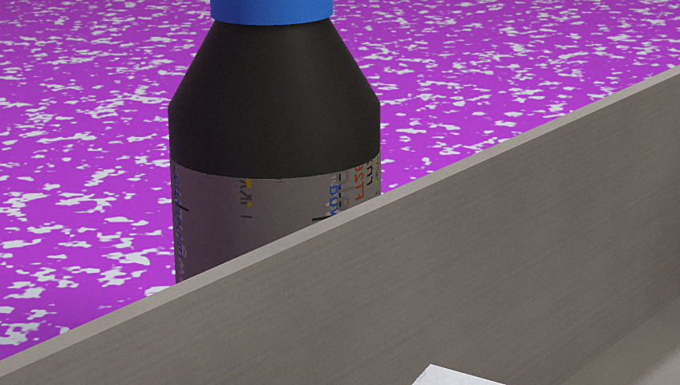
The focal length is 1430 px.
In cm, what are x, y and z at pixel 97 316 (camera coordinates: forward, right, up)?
(43.9, -7.4, -3.8)

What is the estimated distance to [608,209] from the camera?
0.388 meters

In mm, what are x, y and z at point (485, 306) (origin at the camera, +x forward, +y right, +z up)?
(340, 35, -27)

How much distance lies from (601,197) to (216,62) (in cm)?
11.3

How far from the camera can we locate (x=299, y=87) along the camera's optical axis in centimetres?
33.5

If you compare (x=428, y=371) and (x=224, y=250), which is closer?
(x=428, y=371)

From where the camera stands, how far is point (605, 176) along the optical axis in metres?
0.383

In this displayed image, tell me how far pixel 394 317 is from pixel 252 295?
5.1 centimetres

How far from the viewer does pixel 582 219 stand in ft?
1.233

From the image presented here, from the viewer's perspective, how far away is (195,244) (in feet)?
1.144

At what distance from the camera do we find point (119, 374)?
0.239m

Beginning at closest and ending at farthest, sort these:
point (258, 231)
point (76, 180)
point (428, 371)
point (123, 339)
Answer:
point (123, 339), point (428, 371), point (258, 231), point (76, 180)

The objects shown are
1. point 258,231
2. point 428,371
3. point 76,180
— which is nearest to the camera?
point 428,371

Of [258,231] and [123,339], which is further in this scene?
[258,231]

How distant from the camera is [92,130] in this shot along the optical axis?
2.152 feet

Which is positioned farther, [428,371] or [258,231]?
[258,231]

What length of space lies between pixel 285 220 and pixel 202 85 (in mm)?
38

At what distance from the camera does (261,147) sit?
1.093ft

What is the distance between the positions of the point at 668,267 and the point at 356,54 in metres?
0.403

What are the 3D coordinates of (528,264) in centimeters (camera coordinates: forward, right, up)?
(35.5, 4.7, -1.8)

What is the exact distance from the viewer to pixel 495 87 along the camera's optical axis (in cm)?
72.8

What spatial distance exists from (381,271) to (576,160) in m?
0.089

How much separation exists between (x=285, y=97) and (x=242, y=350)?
86 millimetres
